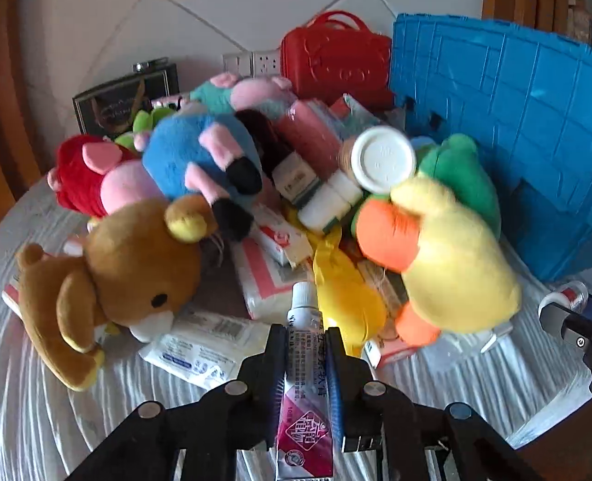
In camera coordinates, point (162, 79) has a depth of 546 millimetres.
The depth of point (398, 94) is 501 millimetres.
distance from point (389, 401) to point (135, 185) is roughly 266 millimetres
The distance from the camera to point (475, 91) is 275 millimetres.
